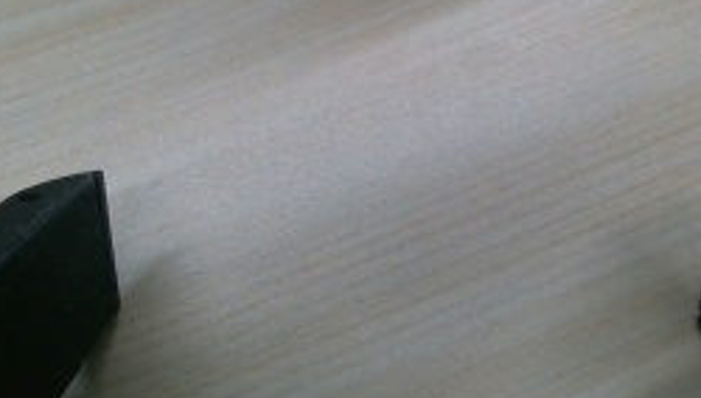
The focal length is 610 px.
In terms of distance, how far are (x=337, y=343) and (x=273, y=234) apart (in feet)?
0.070

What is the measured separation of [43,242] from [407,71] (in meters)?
0.073

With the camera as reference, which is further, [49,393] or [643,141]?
[643,141]

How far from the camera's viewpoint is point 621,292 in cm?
10.1

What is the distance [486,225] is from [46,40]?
0.094 metres

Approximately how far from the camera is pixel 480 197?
10.7 cm

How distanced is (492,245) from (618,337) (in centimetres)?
2.4

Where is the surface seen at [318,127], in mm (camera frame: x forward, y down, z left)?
(113, -13, 6)

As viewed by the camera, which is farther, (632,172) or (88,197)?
(632,172)

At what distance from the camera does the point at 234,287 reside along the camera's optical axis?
0.101 meters

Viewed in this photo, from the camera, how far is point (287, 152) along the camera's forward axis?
11.1 cm

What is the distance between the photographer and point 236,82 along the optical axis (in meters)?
0.117

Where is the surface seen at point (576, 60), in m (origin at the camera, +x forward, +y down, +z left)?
(0.118, -0.027, -0.045)

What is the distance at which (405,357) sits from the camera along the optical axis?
9.7cm

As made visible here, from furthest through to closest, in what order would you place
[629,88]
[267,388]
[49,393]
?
[629,88] > [267,388] > [49,393]

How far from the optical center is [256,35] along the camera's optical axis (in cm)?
12.1

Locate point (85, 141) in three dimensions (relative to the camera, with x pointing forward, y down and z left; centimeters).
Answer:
(11.2, -1.1, 4.9)

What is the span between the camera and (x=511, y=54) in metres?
0.119

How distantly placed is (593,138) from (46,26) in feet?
0.363

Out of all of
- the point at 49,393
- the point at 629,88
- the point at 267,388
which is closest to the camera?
the point at 49,393

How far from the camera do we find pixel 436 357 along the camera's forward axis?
0.319 ft

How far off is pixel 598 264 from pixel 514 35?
48 mm
